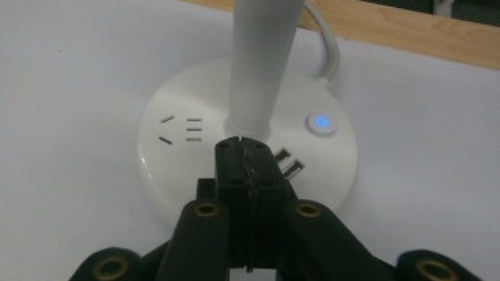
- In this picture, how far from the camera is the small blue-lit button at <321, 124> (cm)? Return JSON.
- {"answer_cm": 15.6}
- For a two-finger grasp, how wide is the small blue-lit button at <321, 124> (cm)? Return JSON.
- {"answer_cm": 1.5}
